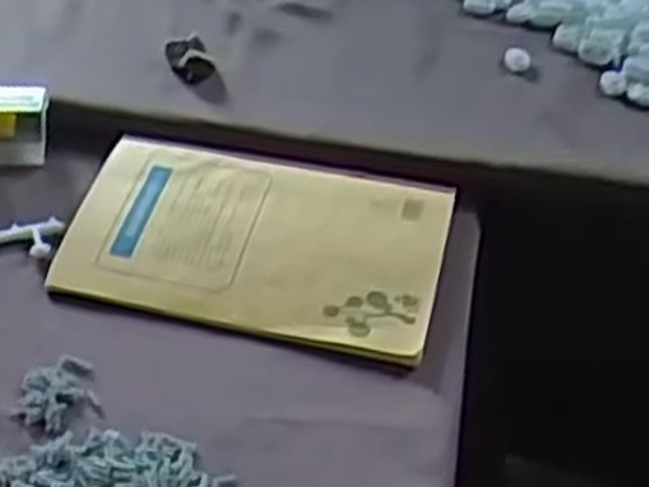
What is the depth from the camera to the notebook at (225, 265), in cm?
63.6
